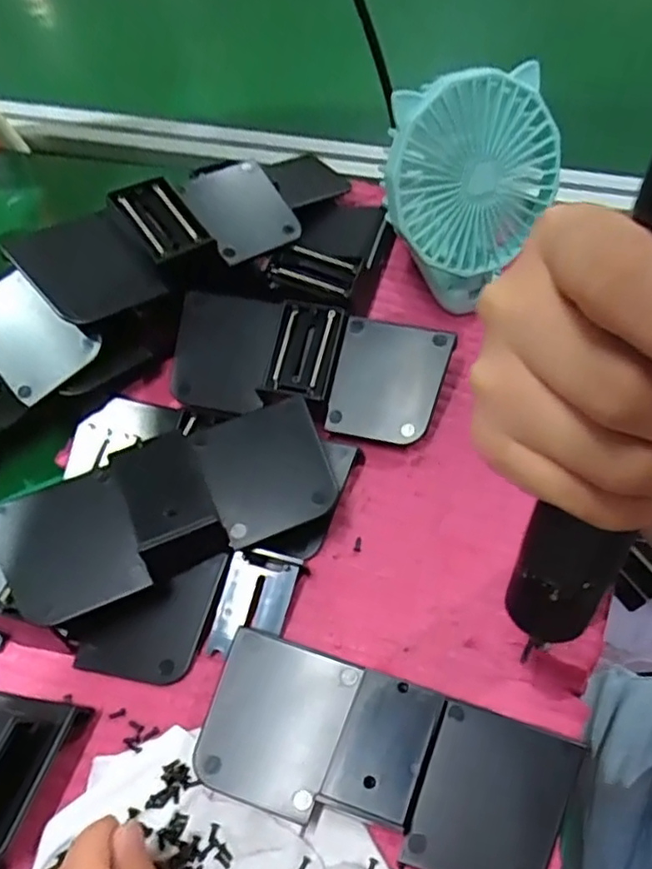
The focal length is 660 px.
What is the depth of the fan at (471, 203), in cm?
39.3
